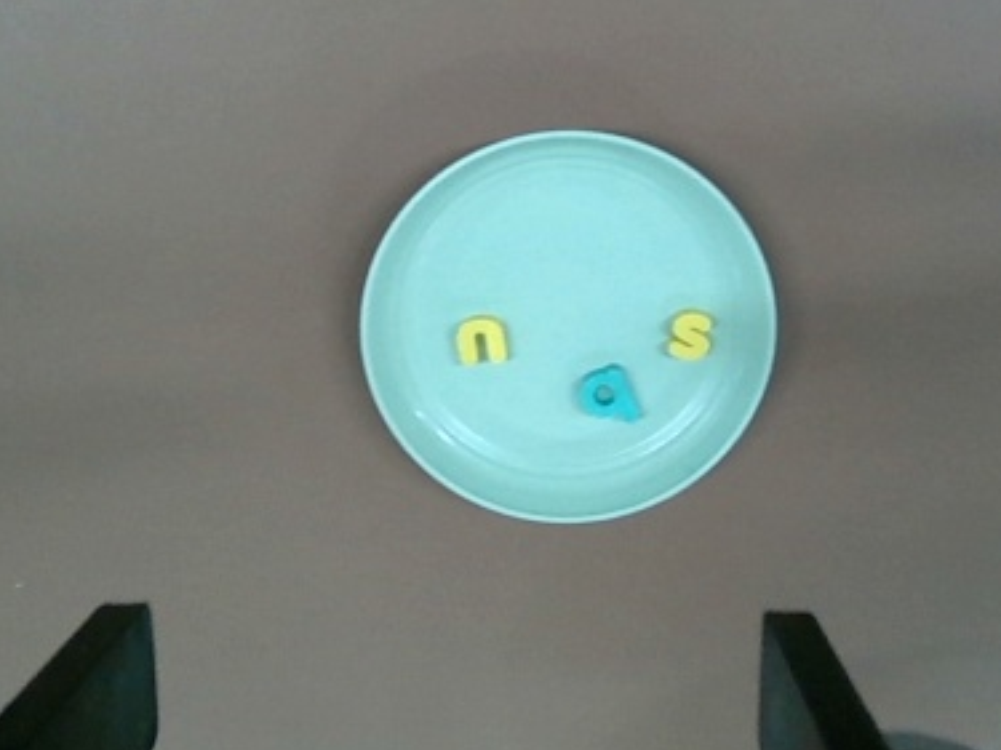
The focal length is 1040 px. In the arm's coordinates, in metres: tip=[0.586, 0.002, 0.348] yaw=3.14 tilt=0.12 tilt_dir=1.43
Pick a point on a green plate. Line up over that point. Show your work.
Green plate: pixel (559, 225)
Where the gripper would land: (516, 214)
Offset right in the picture ≈ 0.020 m
Offset up in the picture ≈ -0.006 m
Picture right, in the arm's axes = (cos(yaw), sin(yaw)) = (cos(3.14), sin(3.14)) = (-1.000, 0.002)
Picture up, in the arm's axes = (-sin(yaw), cos(yaw)) = (-0.002, -1.000)
Move = offset right × picture right + offset up × picture up = 0.020 × (-1.000, 0.002) + (-0.006) × (-0.002, -1.000) = (-0.020, 0.006) m
New position = tip + move = (0.586, 0.002) + (-0.020, 0.006) = (0.566, 0.008) m
Distance to move = √((-0.020)² + 0.006²) = 0.021 m
Lined up before the move (within 0.02 m)? 0.021 ≥ 0.02, so no
